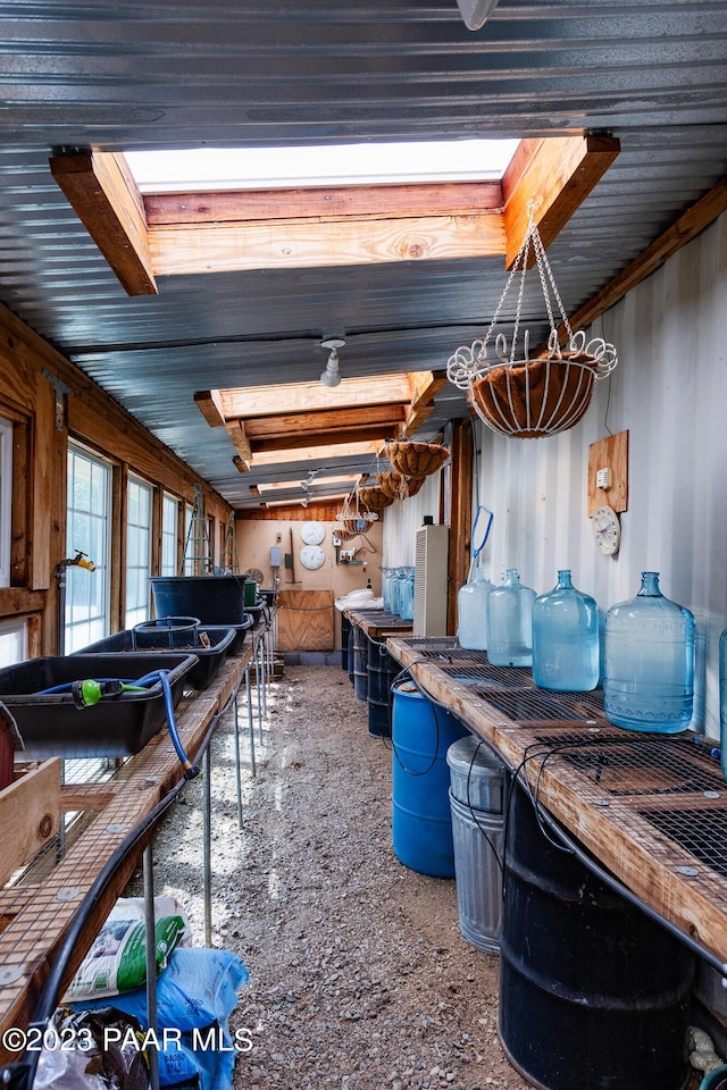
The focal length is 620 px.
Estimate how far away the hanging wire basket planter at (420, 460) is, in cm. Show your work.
Opposite edges: (384, 453), (448, 459)
Actual size ~ 36.0 cm
Size in the image = sqrt((448 - 384)**2 + (459 - 453)**2) = 64 px
Depth = focal length * actual size / size in the image = 620 * 36.0 / 64 = 348.8 cm
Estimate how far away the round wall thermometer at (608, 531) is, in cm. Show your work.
Opposite edges: (603, 506), (610, 557)
Actual size ~ 18.6 cm
Size in the image = sqrt((610 - 603)**2 + (557 - 506)**2) = 51 px
Depth = focal length * actual size / size in the image = 620 * 18.6 / 51 = 226.1 cm
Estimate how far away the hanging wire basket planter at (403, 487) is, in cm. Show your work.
Opposite edges: (376, 478), (421, 488)
Actual size ~ 35.3 cm
Size in the image = sqrt((421 - 376)**2 + (488 - 478)**2) = 46 px
Depth = focal length * actual size / size in the image = 620 * 35.3 / 46 = 475.8 cm
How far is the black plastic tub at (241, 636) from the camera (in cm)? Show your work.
Opposite edges: (249, 613), (228, 655)
Actual size ~ 22.8 cm
Size in the image = sqrt((249 - 228)**2 + (655 - 613)**2) = 47 px
Depth = focal length * actual size / size in the image = 620 * 22.8 / 47 = 300.8 cm
